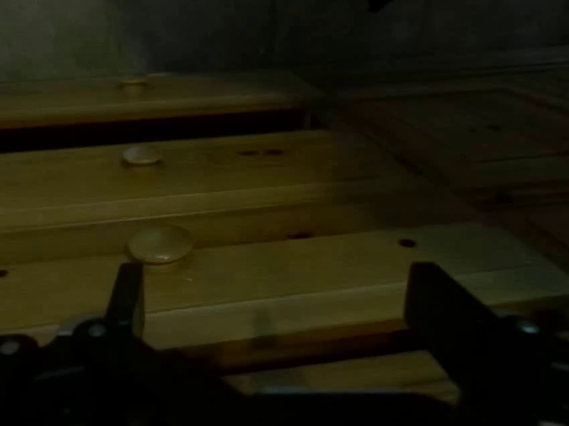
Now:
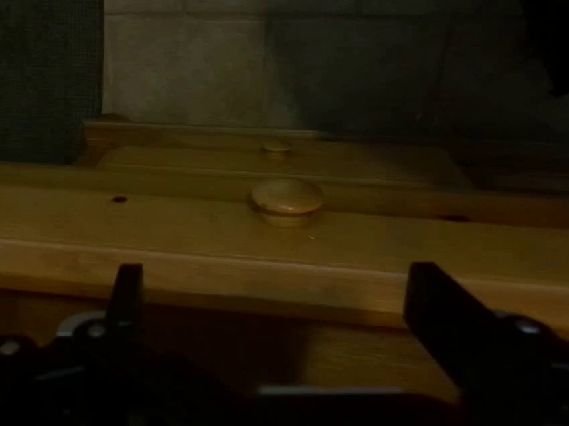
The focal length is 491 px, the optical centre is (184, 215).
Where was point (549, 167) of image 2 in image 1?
[376, 84]
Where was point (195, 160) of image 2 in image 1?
[47, 104]
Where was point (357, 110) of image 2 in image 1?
[205, 50]
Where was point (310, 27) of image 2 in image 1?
out of view
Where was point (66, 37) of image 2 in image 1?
out of view
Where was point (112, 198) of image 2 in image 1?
moved
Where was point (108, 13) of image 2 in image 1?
out of view
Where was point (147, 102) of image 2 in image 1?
out of view
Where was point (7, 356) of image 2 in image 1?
on the gripper
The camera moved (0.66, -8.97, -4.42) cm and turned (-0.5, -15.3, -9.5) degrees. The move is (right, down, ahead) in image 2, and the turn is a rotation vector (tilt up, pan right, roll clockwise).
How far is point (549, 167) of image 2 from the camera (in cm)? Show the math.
Match in image 1: (376, 84)
Lens distortion: small
Without the rotation = (376, 84) rotated by (0.5, 15.3, 9.5) degrees = (574, 108)
Shift in y = 108 - 167 = -59 px
Pixels from centre = 108 - 215 = -107 px
Depth = (focal length * move down - pixels from centre * move ahead) / shift = (491 * (-8.97) - (-107) * (-4.42)) / (-59) = (-4404.27 - 472.94) / (-59) = -4877.21 / (-59) = 82.7 cm
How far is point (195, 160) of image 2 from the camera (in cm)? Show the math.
Match in image 1: (47, 104)
Lens distortion: small
Without the rotation = (47, 104) rotated by (0.5, 15.3, 9.5) degrees = (200, 93)
Shift in y = 93 - 160 = -67 px
Pixels from centre = 93 - 215 = -122 px
Depth = (focal length * move down - pixels from centre * move ahead) / shift = (491 * (-8.97) - (-122) * (-4.42)) / (-67) = (-4404.27 - 539.24) / (-67) = -4943.51 / (-67) = 73.8 cm
